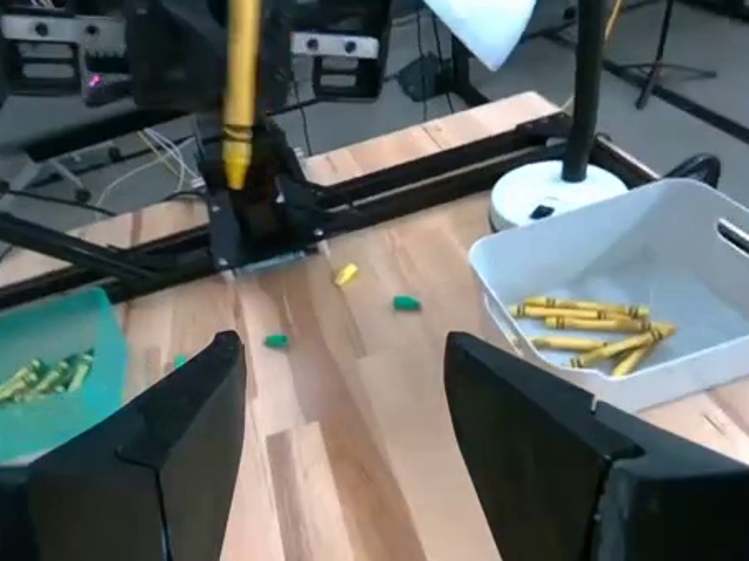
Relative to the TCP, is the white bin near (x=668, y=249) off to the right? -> yep
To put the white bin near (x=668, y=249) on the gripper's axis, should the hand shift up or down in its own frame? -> down
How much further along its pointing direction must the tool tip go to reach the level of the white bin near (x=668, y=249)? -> 32.1 cm
